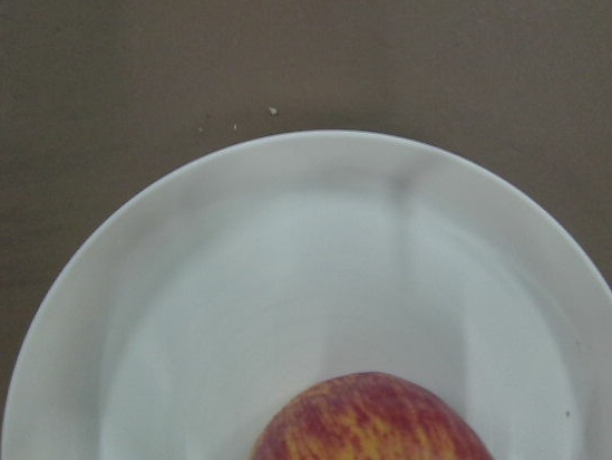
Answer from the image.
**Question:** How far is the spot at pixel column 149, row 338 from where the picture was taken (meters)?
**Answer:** Around 0.159 m.

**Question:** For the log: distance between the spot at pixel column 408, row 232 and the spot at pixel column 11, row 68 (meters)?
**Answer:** Just about 0.139 m.

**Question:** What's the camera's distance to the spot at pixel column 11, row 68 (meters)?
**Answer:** Estimated at 0.172 m.

